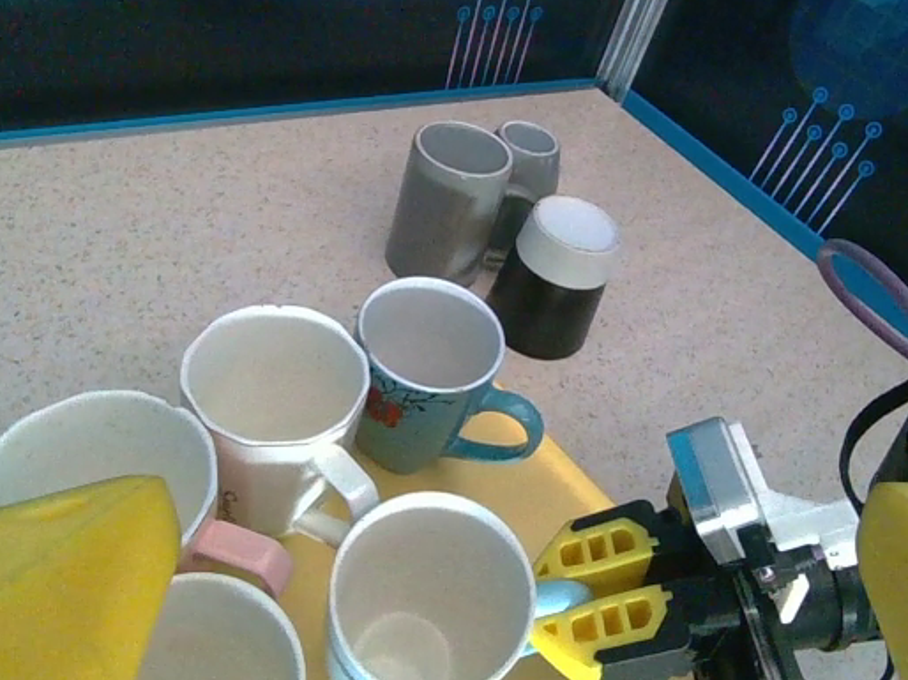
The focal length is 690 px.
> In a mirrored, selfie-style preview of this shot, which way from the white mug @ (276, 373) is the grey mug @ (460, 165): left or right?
left
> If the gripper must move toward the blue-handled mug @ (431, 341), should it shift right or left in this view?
left
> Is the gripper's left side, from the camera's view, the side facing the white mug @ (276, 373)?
yes
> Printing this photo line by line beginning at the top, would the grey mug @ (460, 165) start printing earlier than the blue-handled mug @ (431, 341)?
yes
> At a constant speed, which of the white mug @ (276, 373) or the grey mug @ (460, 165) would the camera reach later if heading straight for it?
the grey mug
